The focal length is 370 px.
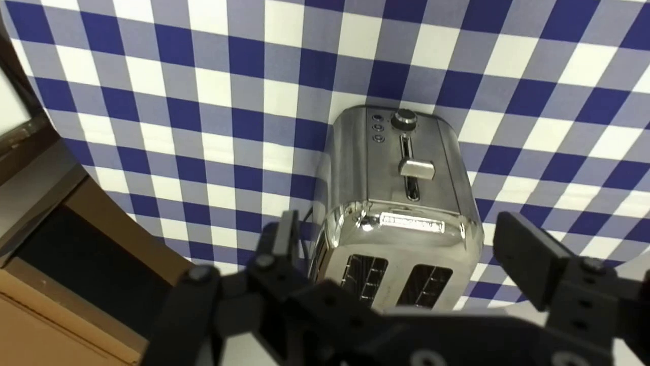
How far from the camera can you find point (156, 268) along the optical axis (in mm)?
957

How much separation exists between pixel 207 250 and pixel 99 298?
381mm

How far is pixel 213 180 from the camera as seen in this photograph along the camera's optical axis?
1.766ft

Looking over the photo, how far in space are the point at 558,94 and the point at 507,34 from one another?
0.097m

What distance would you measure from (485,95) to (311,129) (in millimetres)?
209

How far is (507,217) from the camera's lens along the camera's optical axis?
0.507 ft

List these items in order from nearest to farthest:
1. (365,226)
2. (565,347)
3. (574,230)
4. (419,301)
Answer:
(565,347) → (365,226) → (419,301) → (574,230)

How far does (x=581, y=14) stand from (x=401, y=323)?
1.373ft

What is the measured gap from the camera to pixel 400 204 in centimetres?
31.8

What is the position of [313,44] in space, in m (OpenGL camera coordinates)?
(-0.014, 0.153, -0.408)

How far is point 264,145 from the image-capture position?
0.493 m

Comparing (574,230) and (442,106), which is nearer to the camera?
(442,106)

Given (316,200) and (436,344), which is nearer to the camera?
(436,344)

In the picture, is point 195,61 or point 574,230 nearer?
point 195,61

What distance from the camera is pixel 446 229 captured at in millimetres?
315

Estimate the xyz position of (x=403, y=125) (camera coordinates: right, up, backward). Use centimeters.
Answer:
(8.3, 6.2, -39.4)

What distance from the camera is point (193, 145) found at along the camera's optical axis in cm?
50.2

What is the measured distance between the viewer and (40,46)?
17.20 inches

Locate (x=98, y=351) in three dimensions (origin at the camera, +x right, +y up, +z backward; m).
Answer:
(-0.527, -0.388, -0.866)

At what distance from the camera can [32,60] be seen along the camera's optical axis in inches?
17.64

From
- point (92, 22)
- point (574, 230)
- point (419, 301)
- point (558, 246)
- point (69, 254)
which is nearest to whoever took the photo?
point (558, 246)

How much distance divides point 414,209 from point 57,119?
18.92 inches

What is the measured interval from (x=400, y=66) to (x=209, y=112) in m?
0.240
